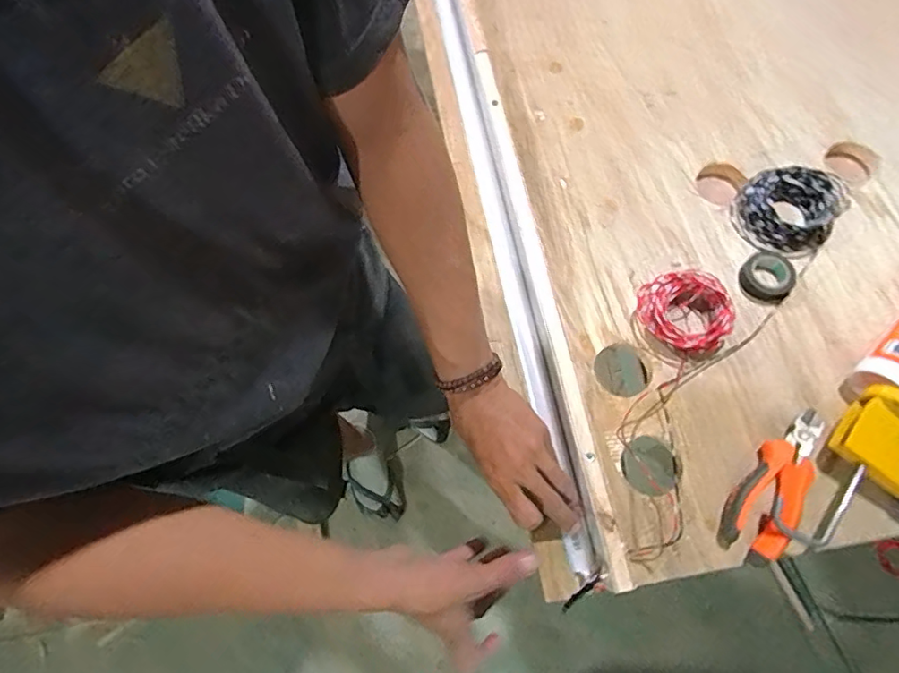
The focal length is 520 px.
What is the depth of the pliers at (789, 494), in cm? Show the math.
Edge pixels: (815, 411), (749, 552)
Real size across the line of sight ≈ 14.3 cm
Apparent size = √((815 − 749)² + (552 − 411)²) = 156 px
Depth = focal length × real size ÷ apparent size = 520 × 14.3 ÷ 156 = 47.7 cm
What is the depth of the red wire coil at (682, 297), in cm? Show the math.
Edge pixels: (634, 312), (735, 312)
Real size across the line of sight ≈ 10.4 cm
Apparent size = 735 − 634 = 101 px
Depth = focal length × real size ÷ apparent size = 520 × 10.4 ÷ 101 = 53.5 cm
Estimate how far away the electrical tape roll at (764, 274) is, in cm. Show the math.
Edge pixels: (737, 276), (797, 277)
Real size across the line of sight ≈ 6.4 cm
Apparent size = √((797 − 737)² + (277 − 276)²) = 60 px
Depth = focal length × real size ÷ apparent size = 520 × 6.4 ÷ 60 = 55.5 cm
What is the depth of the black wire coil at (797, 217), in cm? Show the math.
Edge pixels: (731, 205), (849, 204)
Real size across the line of sight ≈ 13.0 cm
Apparent size = √((849 − 731)² + (205 − 204)²) = 118 px
Depth = focal length × real size ÷ apparent size = 520 × 13.0 ÷ 118 = 57.3 cm
